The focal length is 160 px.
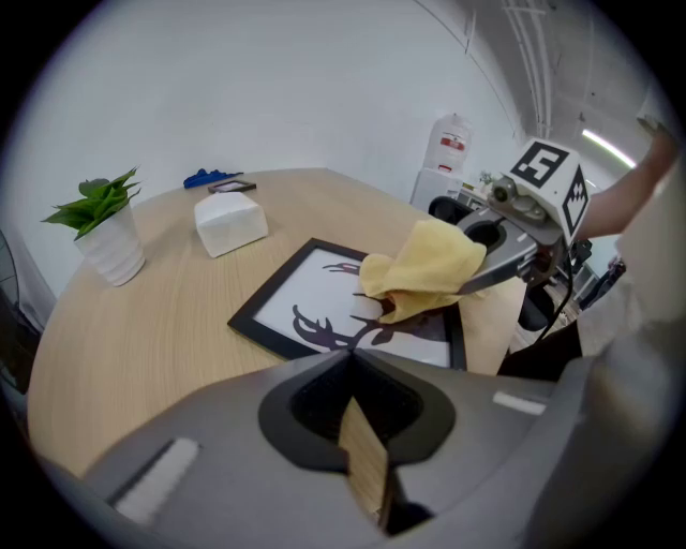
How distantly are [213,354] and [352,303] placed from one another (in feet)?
0.435

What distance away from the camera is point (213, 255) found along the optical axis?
0.185 meters

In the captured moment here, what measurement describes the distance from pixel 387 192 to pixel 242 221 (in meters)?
1.222

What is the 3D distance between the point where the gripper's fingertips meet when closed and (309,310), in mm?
55

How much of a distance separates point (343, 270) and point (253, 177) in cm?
67.5

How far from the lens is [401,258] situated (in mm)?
141

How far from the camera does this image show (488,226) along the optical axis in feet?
0.472

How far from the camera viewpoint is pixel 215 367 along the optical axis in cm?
9.8

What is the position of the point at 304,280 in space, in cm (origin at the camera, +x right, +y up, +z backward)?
(-4.2, -0.8, -16.9)

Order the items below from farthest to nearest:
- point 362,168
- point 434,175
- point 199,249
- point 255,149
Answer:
point 434,175, point 362,168, point 255,149, point 199,249

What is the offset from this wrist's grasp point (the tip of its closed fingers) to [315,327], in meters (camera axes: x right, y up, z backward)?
(-0.032, 0.007, -0.021)

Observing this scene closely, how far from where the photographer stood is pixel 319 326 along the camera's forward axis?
0.132m

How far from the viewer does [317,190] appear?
455 mm

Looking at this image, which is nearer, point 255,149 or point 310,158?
point 255,149

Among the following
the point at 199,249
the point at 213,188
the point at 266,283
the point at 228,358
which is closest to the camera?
the point at 228,358

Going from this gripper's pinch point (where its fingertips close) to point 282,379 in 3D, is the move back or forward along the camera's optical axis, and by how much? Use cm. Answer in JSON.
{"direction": "back", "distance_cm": 4.5}

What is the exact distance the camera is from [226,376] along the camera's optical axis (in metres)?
0.095

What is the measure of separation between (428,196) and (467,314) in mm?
1368

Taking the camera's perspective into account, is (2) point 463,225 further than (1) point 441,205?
No

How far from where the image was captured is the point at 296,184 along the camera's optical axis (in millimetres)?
489

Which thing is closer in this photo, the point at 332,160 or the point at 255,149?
the point at 255,149

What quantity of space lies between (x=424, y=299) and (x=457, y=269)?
3.8 cm

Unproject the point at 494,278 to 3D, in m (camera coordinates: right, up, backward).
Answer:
(0.146, -0.005, -0.124)

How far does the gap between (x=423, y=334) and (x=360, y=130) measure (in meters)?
1.090

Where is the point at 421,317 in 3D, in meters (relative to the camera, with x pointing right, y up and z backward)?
(0.078, -0.045, -0.150)

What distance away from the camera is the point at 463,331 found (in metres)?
0.147

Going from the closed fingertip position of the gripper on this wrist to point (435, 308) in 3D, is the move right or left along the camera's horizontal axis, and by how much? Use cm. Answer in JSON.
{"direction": "right", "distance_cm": 9.1}
